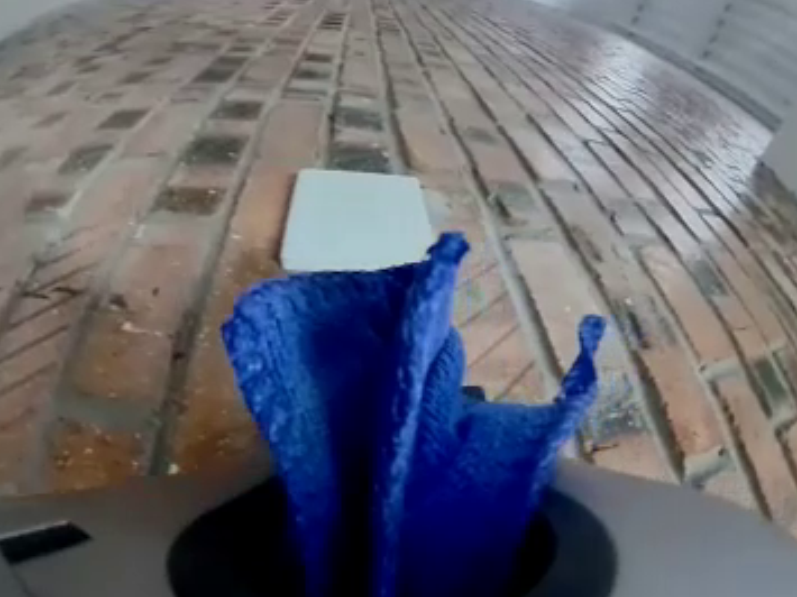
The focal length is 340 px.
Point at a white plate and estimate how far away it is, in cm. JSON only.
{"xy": [358, 223], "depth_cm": 20.4}
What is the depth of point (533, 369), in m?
0.167
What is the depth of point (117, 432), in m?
0.108
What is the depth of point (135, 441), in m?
0.108
